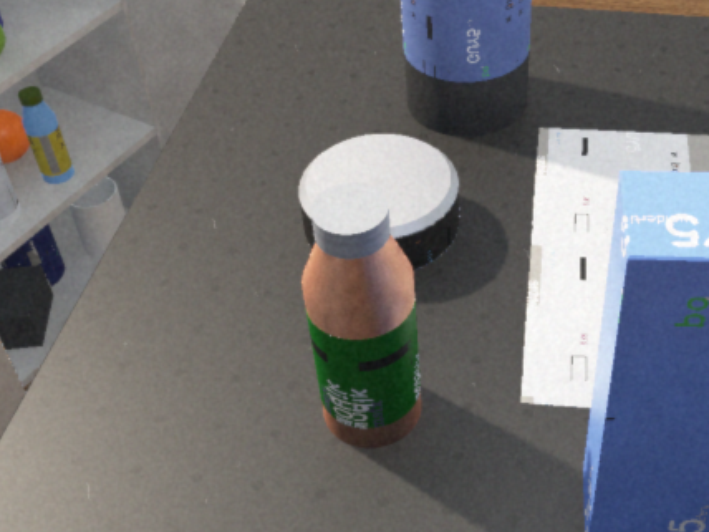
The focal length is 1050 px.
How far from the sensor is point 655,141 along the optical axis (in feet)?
2.016

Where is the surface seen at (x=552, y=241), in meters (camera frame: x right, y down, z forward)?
(0.107, -0.013, 0.562)

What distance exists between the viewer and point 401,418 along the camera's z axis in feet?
1.541

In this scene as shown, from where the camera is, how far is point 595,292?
1.748ft

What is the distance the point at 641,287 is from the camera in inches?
12.38

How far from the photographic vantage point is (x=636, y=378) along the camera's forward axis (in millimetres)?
345

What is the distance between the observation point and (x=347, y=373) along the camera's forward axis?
442 millimetres

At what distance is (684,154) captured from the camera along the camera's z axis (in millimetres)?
604

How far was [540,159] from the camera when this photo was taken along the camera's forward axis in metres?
0.611

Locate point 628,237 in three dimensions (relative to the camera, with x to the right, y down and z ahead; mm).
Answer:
(83, -8, 312)

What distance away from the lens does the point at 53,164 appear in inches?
60.49
